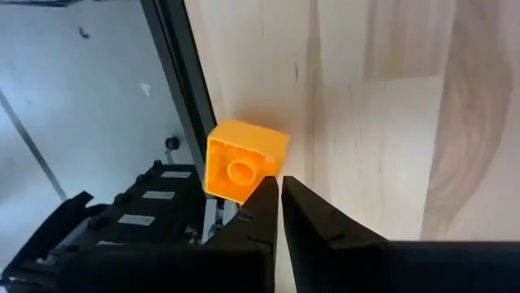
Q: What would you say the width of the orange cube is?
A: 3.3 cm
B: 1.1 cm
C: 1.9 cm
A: A
